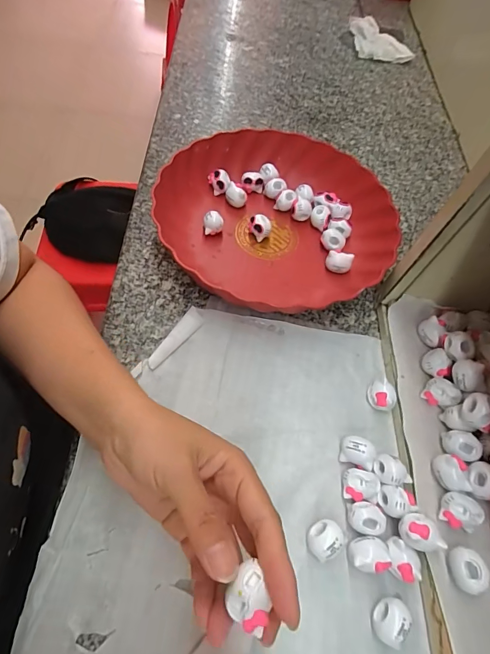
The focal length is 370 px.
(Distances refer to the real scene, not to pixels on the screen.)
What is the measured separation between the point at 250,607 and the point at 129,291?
276mm

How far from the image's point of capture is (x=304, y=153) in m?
0.445

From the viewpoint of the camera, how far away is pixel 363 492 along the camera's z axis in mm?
275

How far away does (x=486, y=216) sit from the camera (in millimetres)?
270

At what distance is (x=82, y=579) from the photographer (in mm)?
235

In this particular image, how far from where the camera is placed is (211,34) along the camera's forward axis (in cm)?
68.5

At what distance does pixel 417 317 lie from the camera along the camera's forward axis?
356mm

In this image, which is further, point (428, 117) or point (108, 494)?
point (428, 117)

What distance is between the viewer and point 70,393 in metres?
0.238

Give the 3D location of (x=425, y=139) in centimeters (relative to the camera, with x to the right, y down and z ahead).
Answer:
(25.8, -27.3, 56.3)

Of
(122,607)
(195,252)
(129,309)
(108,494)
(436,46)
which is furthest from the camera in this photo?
(436,46)

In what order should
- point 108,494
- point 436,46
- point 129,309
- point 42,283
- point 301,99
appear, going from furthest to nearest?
1. point 436,46
2. point 301,99
3. point 129,309
4. point 42,283
5. point 108,494

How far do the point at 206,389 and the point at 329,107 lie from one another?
0.497m

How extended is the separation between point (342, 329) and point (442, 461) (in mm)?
138

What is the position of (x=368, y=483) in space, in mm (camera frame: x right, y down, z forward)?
(87, 113, 276)

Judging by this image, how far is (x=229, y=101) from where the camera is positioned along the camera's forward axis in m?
0.564

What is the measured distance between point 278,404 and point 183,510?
15.0 centimetres

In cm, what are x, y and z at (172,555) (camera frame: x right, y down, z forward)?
(-5.1, 15.5, 24.8)

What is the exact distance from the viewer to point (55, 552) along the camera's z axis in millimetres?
239

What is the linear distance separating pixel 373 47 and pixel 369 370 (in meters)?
0.646

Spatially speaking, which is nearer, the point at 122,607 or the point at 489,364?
the point at 122,607

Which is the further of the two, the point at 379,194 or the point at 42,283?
the point at 379,194

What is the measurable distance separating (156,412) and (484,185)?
0.821 feet
